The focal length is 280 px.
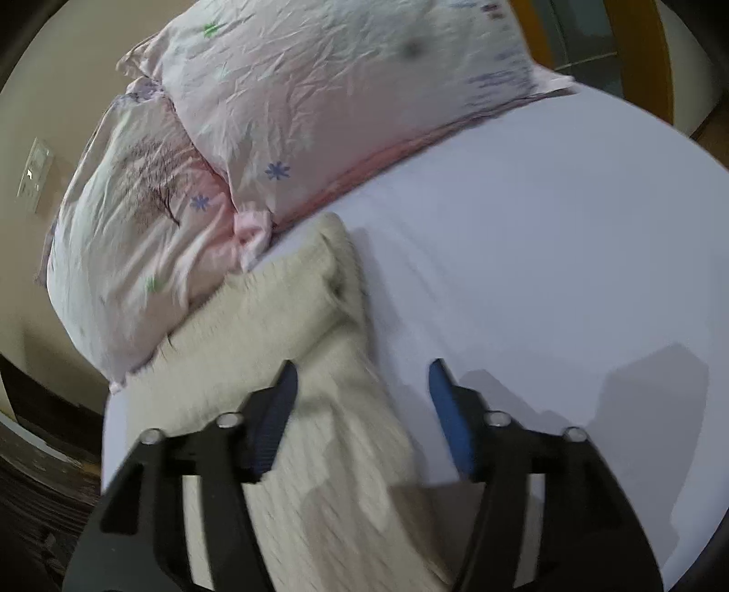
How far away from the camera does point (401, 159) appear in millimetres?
298

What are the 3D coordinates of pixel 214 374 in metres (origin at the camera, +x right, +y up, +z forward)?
(-0.152, -0.077, 0.248)

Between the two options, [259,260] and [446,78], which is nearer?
[446,78]

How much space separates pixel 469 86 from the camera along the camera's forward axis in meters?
0.22

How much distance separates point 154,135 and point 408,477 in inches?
17.64

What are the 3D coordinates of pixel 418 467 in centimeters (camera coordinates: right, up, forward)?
(2.9, -8.9, 12.6)

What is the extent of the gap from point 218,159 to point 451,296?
0.29 meters

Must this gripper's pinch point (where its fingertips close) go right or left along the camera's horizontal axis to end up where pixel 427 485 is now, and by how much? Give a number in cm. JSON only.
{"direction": "right", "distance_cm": 3.2}

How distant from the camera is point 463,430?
7.4cm

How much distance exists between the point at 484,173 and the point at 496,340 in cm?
15.8

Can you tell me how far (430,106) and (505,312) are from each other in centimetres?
23.1

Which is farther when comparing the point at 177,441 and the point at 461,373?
the point at 461,373

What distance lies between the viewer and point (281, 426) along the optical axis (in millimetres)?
91

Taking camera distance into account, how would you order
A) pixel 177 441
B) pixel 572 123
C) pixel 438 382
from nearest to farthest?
pixel 177 441, pixel 438 382, pixel 572 123

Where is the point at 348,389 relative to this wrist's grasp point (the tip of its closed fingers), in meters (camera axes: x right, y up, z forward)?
(-0.011, -0.020, 0.038)

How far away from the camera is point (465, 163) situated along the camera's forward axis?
9.28 inches

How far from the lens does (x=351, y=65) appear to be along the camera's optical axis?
0.20 m

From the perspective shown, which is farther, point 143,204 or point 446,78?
point 143,204

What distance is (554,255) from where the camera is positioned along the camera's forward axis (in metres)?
0.15

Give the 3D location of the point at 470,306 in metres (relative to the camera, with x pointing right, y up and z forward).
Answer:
(0.066, -0.005, 0.164)

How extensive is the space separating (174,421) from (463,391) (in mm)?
323

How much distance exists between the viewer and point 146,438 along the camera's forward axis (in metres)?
0.06

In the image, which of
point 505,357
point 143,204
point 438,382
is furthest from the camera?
point 143,204

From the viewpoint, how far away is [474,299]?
0.16m

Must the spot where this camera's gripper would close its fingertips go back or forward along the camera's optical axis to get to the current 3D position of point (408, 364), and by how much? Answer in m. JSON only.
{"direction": "forward", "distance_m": 0.036}

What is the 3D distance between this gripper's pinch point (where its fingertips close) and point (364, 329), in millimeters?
63

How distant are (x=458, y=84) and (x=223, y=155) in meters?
0.27
